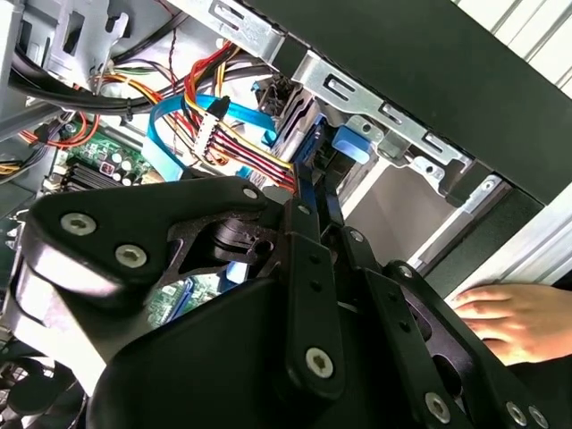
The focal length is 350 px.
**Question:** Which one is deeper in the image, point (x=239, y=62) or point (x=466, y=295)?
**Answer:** point (x=466, y=295)

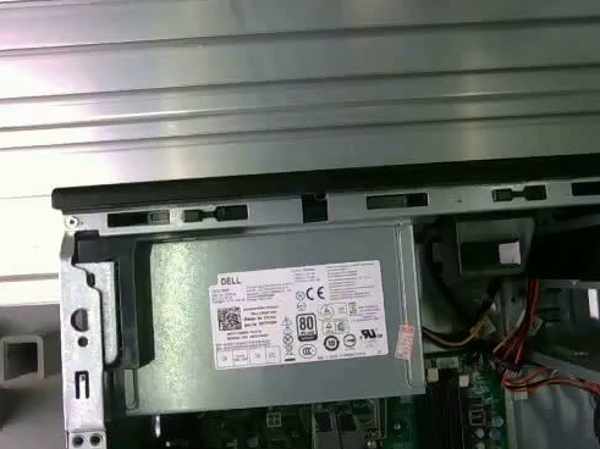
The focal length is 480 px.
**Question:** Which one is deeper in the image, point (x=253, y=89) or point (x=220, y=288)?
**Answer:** point (x=253, y=89)

